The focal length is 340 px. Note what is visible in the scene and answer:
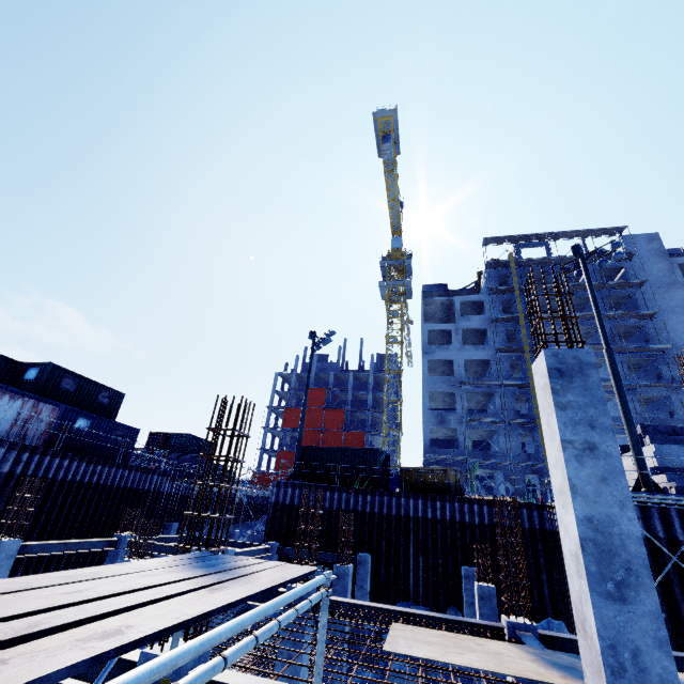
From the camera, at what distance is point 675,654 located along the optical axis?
6.69 metres

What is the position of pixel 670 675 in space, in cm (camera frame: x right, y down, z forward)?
(302, 307, 314)

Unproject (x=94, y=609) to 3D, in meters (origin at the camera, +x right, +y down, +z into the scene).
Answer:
(-1.15, 1.25, 1.59)

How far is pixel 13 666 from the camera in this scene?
1018 mm

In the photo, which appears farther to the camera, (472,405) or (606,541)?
(472,405)

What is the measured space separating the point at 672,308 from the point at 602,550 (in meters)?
47.4

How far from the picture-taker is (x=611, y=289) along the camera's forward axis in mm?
39562

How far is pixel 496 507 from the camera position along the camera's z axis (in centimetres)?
845

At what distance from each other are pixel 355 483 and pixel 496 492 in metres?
14.3

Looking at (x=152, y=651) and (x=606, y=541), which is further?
(x=152, y=651)

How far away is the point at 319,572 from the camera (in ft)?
11.2

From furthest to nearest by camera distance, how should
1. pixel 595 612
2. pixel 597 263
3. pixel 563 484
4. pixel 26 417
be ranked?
pixel 26 417
pixel 597 263
pixel 563 484
pixel 595 612

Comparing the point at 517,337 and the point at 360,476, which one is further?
the point at 517,337

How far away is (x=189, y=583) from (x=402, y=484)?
22419 millimetres

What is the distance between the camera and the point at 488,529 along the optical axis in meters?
18.5

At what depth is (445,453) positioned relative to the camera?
1390 inches

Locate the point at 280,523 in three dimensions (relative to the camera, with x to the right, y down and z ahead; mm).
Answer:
(-3751, 11057, 20875)

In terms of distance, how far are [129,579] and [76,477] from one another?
2045cm

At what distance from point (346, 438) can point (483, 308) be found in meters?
31.8

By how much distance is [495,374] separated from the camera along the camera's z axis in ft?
124

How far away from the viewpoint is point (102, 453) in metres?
21.8

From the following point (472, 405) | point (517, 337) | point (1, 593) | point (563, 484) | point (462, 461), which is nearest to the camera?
point (1, 593)

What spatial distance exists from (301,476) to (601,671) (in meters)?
21.8
